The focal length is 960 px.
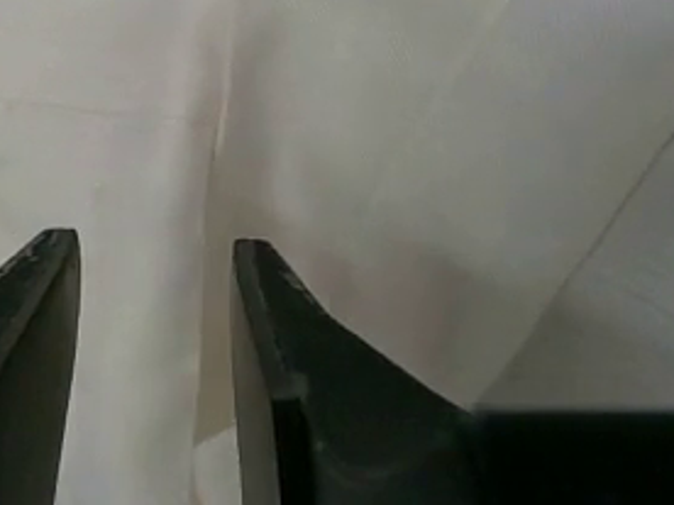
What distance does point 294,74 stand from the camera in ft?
0.719

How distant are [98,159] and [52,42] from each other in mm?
34

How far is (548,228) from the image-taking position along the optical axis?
0.209m

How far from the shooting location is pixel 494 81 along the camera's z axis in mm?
205

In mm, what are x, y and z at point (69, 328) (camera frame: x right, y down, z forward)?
(-41, 11, 142)

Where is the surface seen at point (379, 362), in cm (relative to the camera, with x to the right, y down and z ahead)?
(0.4, 1.1, 9.7)

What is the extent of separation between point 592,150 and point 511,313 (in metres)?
0.040

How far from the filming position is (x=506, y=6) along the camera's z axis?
200 mm

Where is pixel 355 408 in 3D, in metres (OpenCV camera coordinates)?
(0.001, 0.013, 0.084)

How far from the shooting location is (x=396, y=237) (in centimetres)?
22.2

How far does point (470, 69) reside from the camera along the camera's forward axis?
0.206 metres

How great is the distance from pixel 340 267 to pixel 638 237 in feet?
0.213

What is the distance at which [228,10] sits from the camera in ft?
0.718

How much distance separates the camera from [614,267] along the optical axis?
20.6 centimetres

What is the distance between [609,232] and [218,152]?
88 mm

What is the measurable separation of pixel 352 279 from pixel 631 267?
0.198 feet

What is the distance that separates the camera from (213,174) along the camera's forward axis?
0.224 m

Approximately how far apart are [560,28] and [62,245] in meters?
0.114
